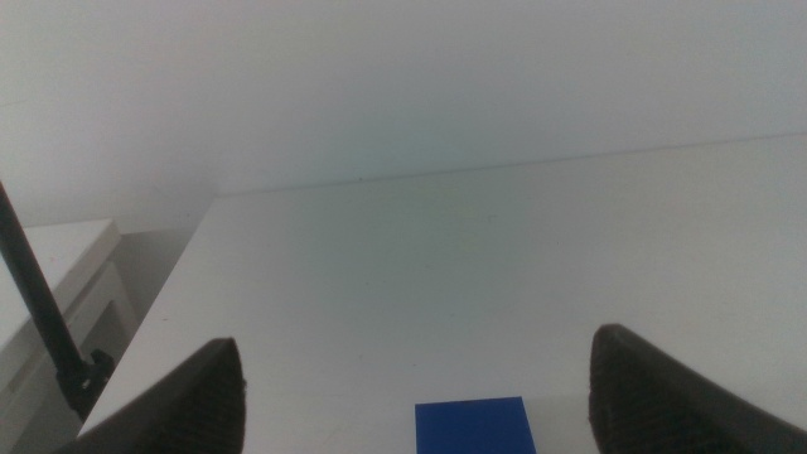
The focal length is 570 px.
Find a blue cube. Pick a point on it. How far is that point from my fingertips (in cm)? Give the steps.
Where the fingertips would meet: pixel (421, 376), depth ≈ 11.9 cm
Blue cube: pixel (476, 424), depth ≈ 25.6 cm
Forward = object depth − fingertip depth = 25.6 − 11.9 = 13.7 cm
Right of the fingertips ≈ 2.9 cm
Down from the fingertips ≈ 5.7 cm
Distance = √(forward² + right² + down²) = √(13.7² + 2.9² + 5.7²) = 15.1 cm
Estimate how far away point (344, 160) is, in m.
0.615
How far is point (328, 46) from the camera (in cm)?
55.9
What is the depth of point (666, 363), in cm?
9.7
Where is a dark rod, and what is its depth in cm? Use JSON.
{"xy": [38, 303], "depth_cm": 44.9}
